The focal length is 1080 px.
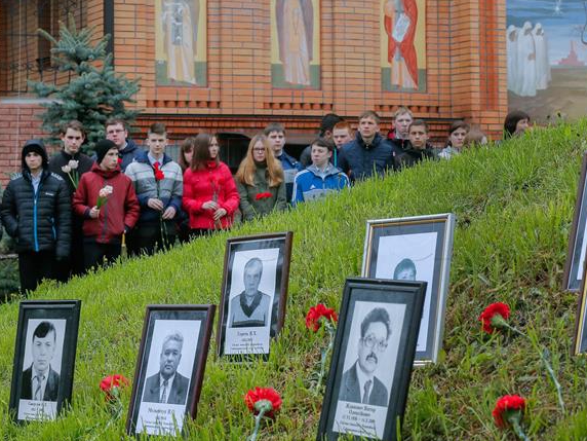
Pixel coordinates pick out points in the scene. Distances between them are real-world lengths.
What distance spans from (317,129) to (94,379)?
45.5ft

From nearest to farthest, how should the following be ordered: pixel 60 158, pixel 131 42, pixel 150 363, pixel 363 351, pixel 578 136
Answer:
pixel 363 351 → pixel 150 363 → pixel 578 136 → pixel 60 158 → pixel 131 42

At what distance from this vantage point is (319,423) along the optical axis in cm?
373

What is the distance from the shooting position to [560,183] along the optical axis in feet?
18.8

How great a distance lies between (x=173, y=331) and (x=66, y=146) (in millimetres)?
6453

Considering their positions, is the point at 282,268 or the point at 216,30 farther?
the point at 216,30

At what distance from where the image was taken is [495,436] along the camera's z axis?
350 cm

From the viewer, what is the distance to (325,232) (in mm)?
6483

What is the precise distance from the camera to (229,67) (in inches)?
722

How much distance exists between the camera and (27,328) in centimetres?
508

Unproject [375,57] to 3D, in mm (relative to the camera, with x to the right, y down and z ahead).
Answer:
(1452, -2906, 19196)

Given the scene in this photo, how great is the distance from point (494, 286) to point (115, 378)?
169 cm

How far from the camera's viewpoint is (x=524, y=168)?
6216 mm

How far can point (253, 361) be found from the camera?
4.69 m

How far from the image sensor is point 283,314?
4.71 metres

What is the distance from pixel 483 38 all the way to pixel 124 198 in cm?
1139

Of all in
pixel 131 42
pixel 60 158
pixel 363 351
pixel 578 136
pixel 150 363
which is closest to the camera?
pixel 363 351

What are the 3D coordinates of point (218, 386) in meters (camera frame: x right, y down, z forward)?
(-0.31, 0.68, 4.49)

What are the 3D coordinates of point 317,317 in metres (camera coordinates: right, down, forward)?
(0.10, 0.41, 4.56)

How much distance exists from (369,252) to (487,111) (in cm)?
1579

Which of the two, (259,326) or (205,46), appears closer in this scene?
(259,326)

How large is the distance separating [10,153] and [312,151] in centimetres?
893
